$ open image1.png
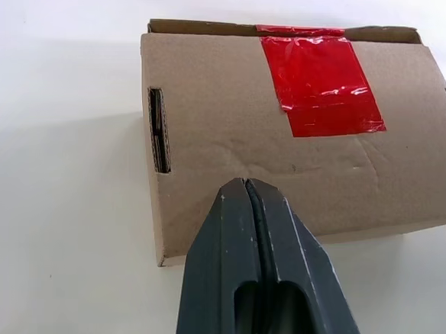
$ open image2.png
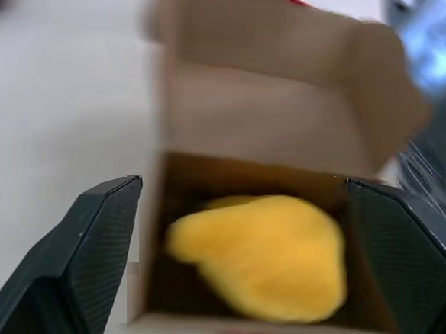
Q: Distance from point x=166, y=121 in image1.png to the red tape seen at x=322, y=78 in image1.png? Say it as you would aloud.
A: seven centimetres
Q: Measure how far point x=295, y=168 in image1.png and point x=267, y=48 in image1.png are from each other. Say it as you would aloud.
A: five centimetres
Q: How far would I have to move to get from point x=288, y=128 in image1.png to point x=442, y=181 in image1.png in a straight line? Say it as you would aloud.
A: six centimetres
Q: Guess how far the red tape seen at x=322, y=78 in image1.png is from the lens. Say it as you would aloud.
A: twelve centimetres
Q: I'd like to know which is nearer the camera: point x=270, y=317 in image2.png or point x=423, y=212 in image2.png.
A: point x=423, y=212 in image2.png
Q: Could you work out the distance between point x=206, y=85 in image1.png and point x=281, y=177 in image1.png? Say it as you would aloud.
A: four centimetres
